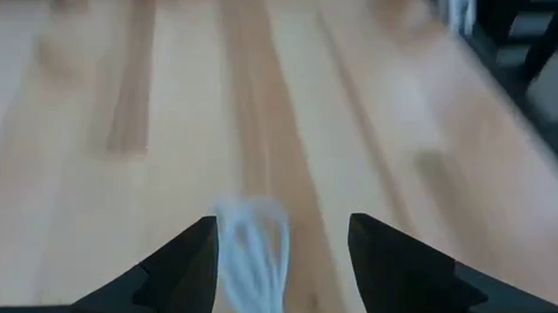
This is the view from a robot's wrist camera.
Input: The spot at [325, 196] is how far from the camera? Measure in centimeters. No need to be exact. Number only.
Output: 20
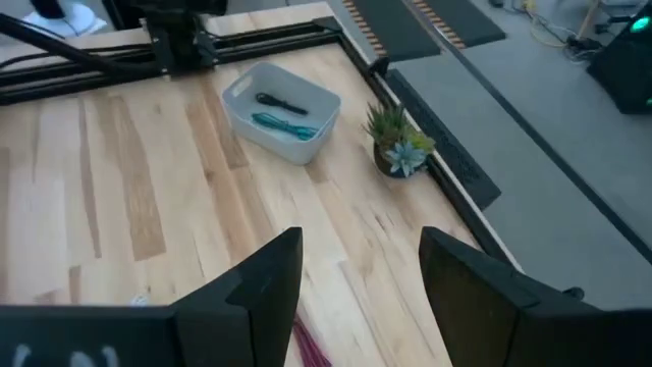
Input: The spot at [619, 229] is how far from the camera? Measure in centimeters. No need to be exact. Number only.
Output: 164
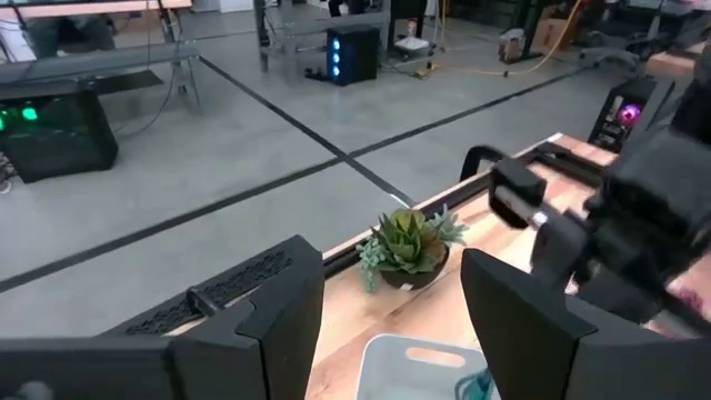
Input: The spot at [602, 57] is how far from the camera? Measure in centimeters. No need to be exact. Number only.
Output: 422
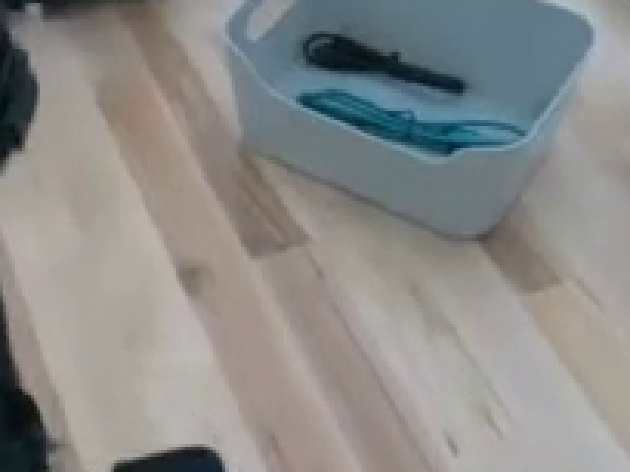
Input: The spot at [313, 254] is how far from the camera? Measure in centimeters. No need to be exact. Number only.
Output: 60
